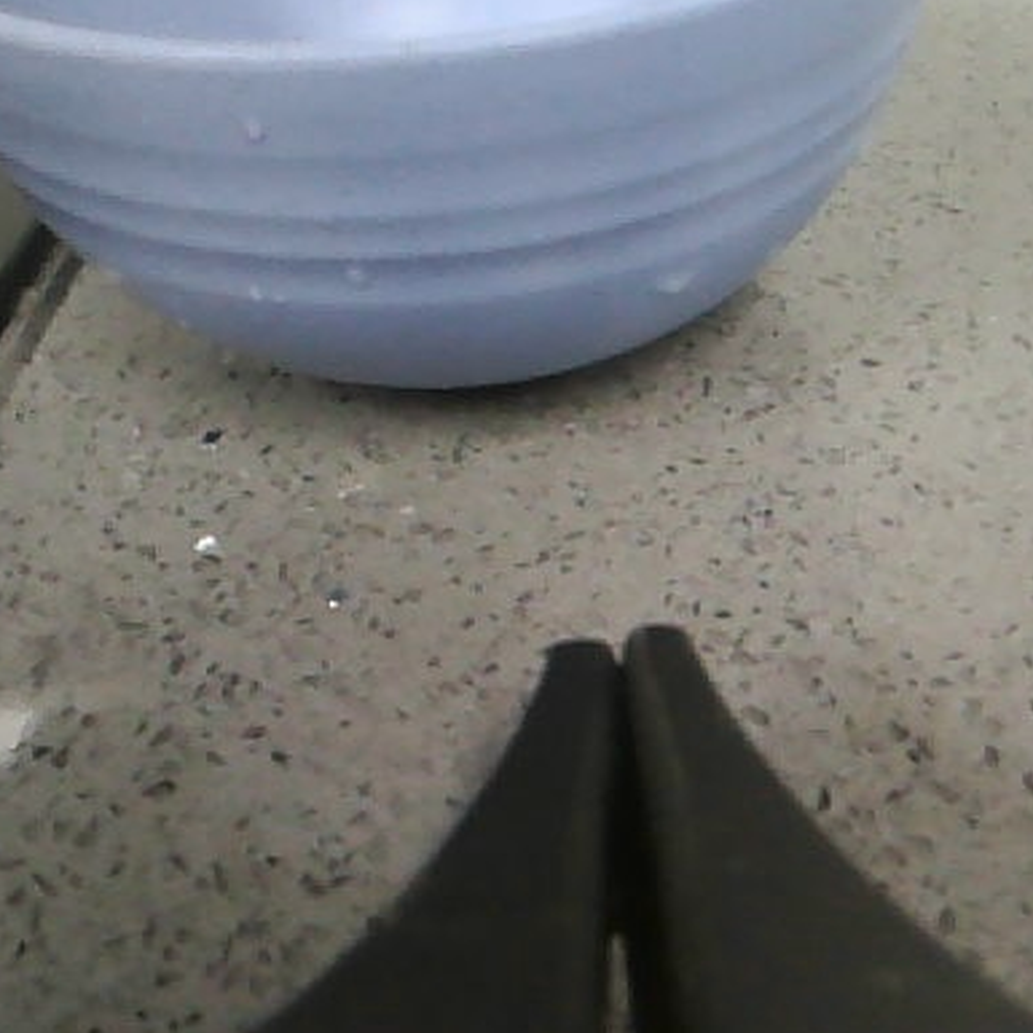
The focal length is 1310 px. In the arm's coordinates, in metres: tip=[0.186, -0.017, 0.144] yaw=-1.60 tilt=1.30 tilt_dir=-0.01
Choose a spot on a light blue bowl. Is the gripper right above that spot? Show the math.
Light blue bowl: pixel (430, 57)
Where the gripper would land: (649, 926)
Gap right in the image: about -0.016 m
Gap up in the image: about 0.047 m
Image right, in the arm's axes = (cos(yaw), sin(yaw)) = (cos(-1.60), sin(-1.60)) = (-0.029, -1.000)
Image up, in the arm's axes = (-sin(yaw), cos(yaw)) = (1.000, -0.029)
Move = gap right * image right + gap up * image up = -0.016 * (-0.029, -1.000) + 0.047 * (1.000, -0.029) = (0.047, 0.015) m
New position = tip + move = (0.186, -0.017) + (0.047, 0.015) = (0.233, -0.002) m
Distance to move = sqrt(0.047^2 + 0.015^2) = 0.049 m
Lined up (within 0.02 m)? 0.049 >= 0.02, so no
